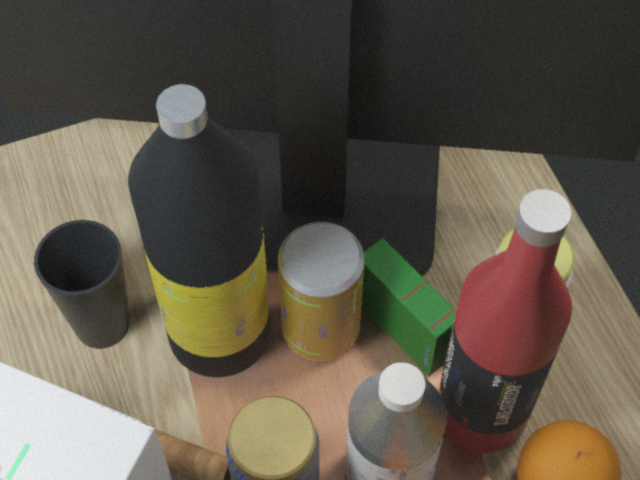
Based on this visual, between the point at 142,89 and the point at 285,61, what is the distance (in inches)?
5.88

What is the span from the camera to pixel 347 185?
1.020 metres

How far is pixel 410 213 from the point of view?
3.296 feet

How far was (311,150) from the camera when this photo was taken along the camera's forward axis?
36.14 inches

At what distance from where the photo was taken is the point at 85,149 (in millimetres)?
1054

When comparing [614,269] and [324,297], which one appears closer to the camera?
[324,297]

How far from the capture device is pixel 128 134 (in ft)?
3.488

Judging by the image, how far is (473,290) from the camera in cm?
74.5

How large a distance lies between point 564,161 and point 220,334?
106.2cm

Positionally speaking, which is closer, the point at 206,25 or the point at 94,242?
the point at 206,25

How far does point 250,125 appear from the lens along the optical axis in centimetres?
94.1

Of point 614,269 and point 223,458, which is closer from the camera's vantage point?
point 223,458

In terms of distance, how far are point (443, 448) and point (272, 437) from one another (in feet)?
0.592

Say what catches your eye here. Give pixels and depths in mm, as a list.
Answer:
- box [406, 306]: 884 mm

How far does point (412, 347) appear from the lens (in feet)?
3.029

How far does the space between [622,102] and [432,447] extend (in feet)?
1.019

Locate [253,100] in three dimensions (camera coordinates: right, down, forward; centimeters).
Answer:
(-5.4, -11.4, 91.2)

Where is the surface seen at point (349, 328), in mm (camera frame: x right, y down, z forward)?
(24, 72, 904)
